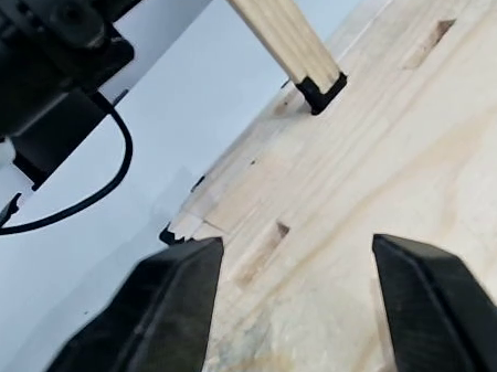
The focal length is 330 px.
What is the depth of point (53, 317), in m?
0.295
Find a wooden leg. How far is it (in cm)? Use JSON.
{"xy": [258, 1], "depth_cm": 16.9}
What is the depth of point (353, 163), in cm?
15.5
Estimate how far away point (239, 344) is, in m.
0.134
